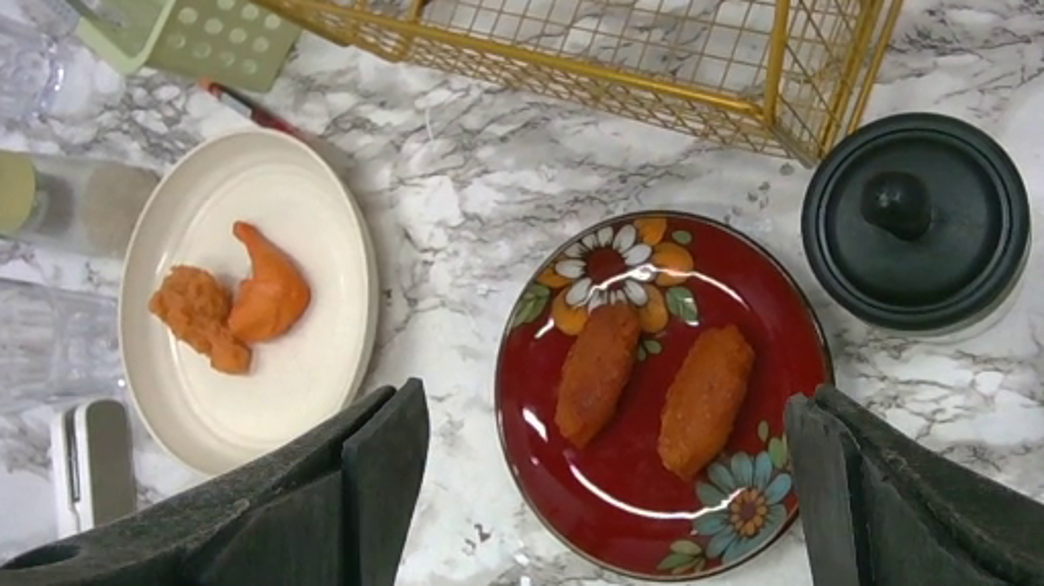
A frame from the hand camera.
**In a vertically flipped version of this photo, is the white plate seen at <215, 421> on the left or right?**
left

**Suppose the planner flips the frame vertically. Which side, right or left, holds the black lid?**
right

